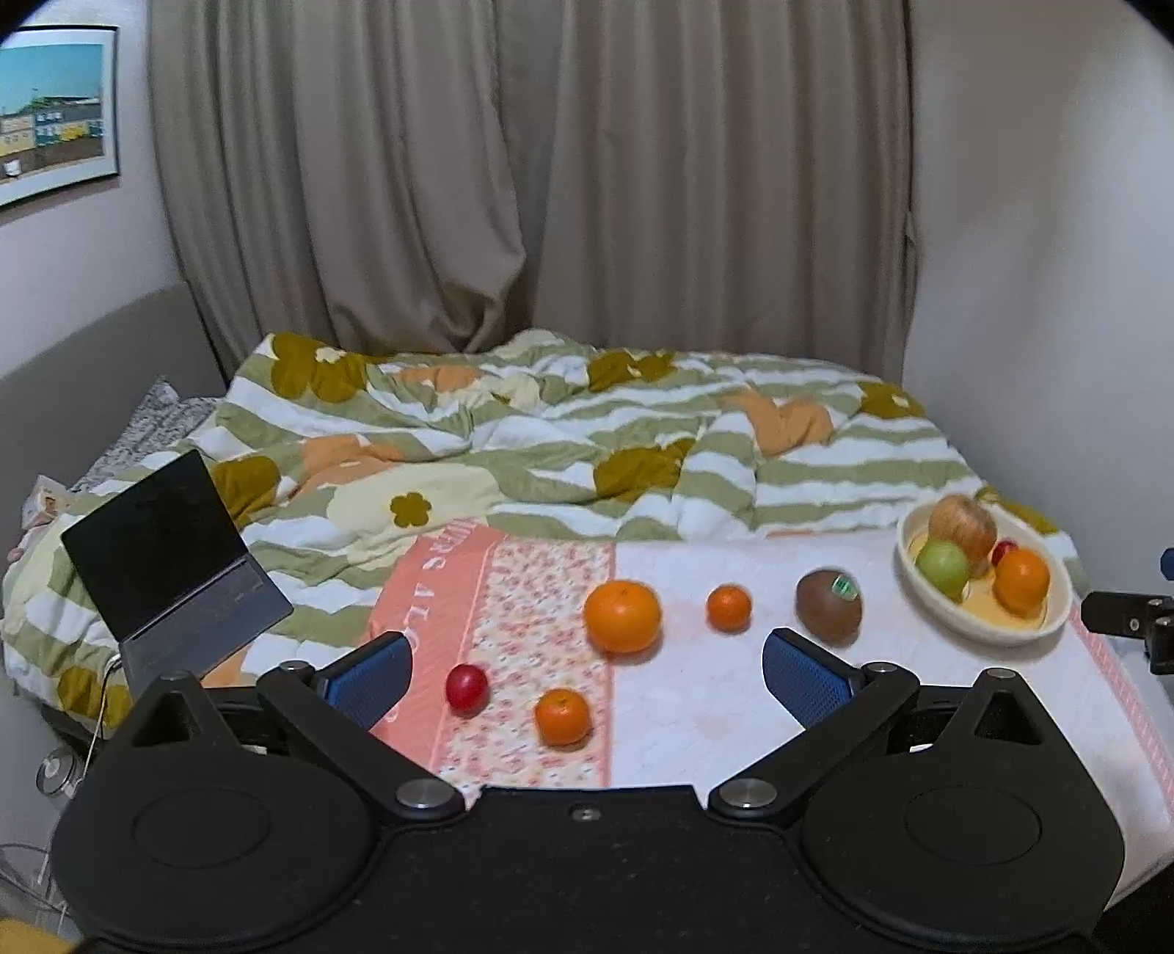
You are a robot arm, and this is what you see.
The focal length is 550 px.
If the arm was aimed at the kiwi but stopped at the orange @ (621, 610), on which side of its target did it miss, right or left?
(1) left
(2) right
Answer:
1
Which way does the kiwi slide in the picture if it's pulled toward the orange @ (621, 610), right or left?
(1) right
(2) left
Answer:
2
